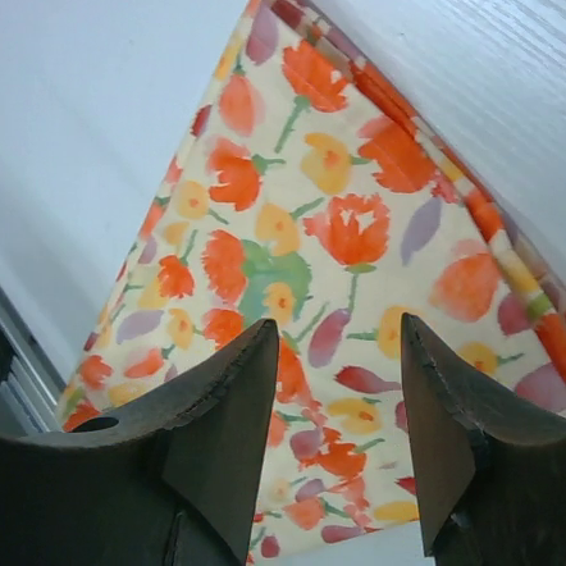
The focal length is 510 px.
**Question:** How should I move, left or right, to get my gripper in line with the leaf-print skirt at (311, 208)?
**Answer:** Left, that's it.

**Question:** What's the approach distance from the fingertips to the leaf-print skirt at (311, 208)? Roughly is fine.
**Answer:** Roughly 0.09 m.

